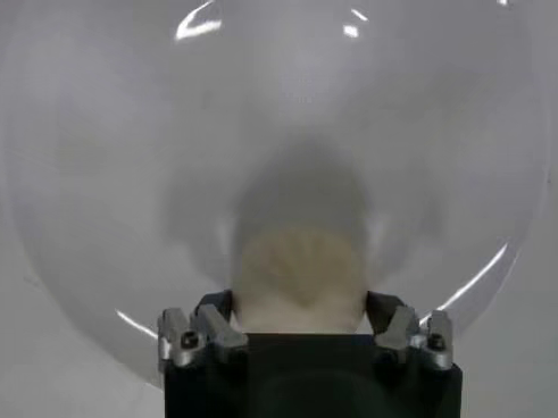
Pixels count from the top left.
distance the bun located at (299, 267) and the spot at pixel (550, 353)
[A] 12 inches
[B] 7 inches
[B] 7 inches
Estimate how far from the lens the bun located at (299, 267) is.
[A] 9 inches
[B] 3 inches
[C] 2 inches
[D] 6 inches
[A] 9 inches
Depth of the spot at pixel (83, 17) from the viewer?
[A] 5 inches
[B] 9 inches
[B] 9 inches
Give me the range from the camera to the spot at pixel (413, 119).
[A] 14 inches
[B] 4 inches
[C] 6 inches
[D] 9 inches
[D] 9 inches
